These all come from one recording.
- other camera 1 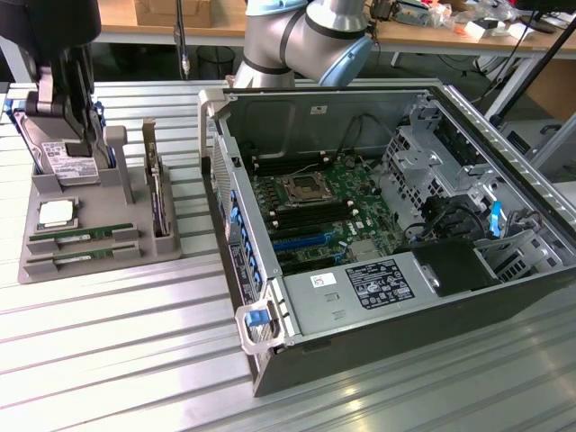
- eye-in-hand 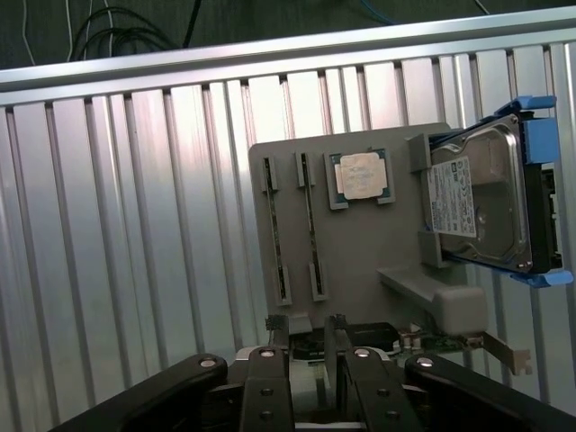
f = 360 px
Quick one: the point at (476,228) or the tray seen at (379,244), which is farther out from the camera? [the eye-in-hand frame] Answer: tray seen at (379,244)
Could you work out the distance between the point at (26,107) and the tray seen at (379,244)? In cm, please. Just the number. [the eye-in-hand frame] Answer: 38.4
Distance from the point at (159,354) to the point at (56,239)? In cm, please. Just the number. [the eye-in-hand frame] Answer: 15.8
